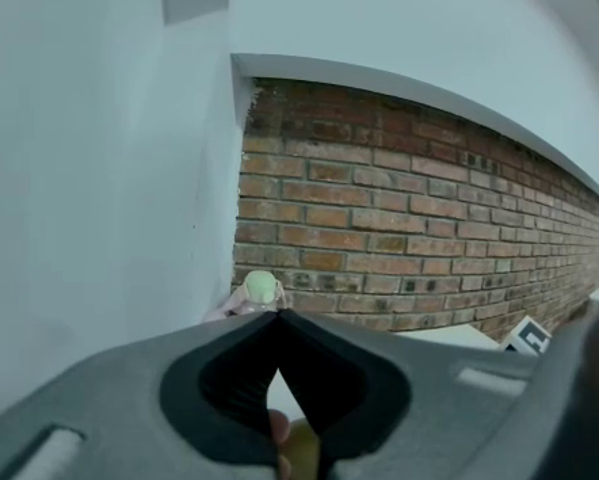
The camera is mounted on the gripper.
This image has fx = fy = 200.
- How far back is the spot at pixel x=281, y=280 relative to the spot at pixel x=214, y=273, as seen by the camera? Answer in a sentence.
- The range offset of the spot at pixel x=281, y=280 beyond the spot at pixel x=214, y=273 is 10.6 centimeters.
- How far back is the spot at pixel x=250, y=99 relative to the spot at pixel x=179, y=115, as seen by the camera? Answer in a sentence.
- The range offset of the spot at pixel x=250, y=99 beyond the spot at pixel x=179, y=115 is 18.5 centimeters.
- How far back is the spot at pixel x=450, y=331 relative to the spot at pixel x=435, y=75, as seen by the camera? Answer in a sentence.
- The range offset of the spot at pixel x=450, y=331 beyond the spot at pixel x=435, y=75 is 22.7 centimeters.
- Estimate the camera's range to the spot at pixel x=88, y=197. Answer in a sentence.
- Along the camera's viewing axis, the spot at pixel x=88, y=197 is 23.7 centimeters out.
- For the log: distance between the spot at pixel x=88, y=197 and the spot at pixel x=250, y=99? Answer in a sentence.
- The actual distance between the spot at pixel x=88, y=197 and the spot at pixel x=250, y=99 is close to 44.3 centimeters.
